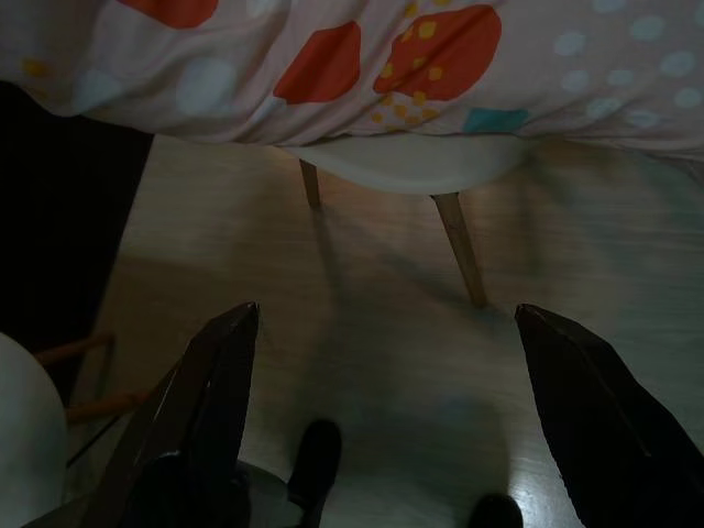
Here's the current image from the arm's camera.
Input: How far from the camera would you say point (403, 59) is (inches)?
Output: The camera is 10.8 inches from point (403, 59).
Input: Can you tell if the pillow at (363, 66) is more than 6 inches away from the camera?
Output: yep
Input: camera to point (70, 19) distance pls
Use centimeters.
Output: Maybe 25.8 centimeters.
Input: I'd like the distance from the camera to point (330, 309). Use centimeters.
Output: Around 80.9 centimeters.
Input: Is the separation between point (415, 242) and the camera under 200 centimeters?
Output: yep
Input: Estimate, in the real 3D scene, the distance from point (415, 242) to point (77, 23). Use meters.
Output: Roughly 0.599 meters in a straight line.
